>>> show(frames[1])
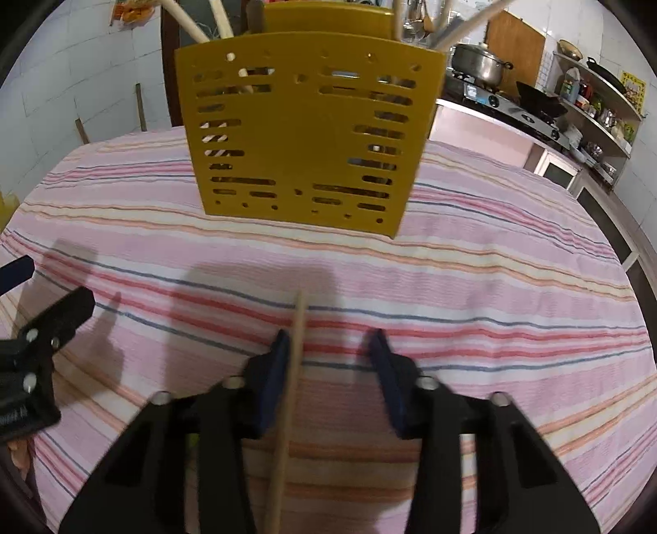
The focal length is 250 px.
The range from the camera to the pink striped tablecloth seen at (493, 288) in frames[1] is 15.0 centimeters.
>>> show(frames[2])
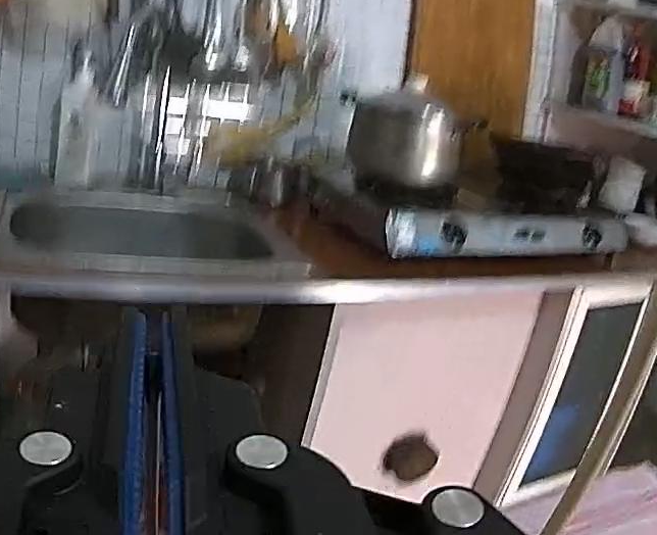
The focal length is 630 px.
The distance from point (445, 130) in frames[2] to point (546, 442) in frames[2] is 81.3 centimeters.
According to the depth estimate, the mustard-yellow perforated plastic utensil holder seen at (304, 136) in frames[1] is 13.1 centimeters from the camera.
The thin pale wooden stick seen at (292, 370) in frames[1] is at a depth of 11.0 centimeters.
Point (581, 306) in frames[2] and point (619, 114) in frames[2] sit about 72.7 centimeters from each other.
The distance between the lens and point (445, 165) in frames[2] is 122.6 centimeters.
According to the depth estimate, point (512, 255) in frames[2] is 126.8 centimeters from the camera.
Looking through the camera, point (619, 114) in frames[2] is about 171.9 centimeters away.
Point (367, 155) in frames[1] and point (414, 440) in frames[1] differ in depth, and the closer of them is point (414, 440) in frames[1].
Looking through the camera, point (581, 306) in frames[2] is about 131.8 centimeters away.
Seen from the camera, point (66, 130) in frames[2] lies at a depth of 121.9 centimeters.
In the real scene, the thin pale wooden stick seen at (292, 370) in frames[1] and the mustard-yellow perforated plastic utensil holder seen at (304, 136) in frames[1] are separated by 12.5 centimeters, point to point.
